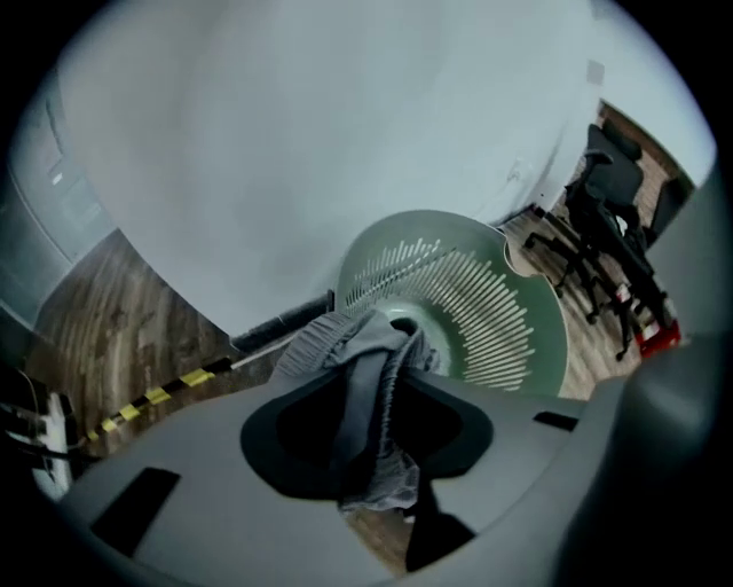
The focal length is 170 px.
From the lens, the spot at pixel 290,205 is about 20.0 centimetres away.
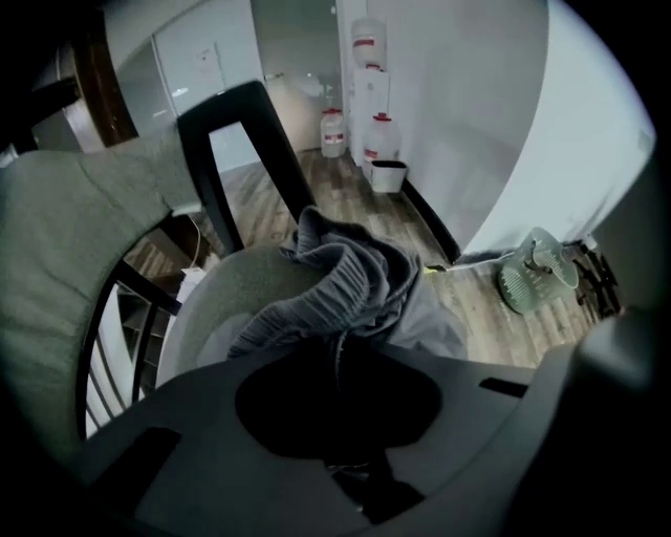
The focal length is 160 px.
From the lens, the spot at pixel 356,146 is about 120.6 centimetres away.
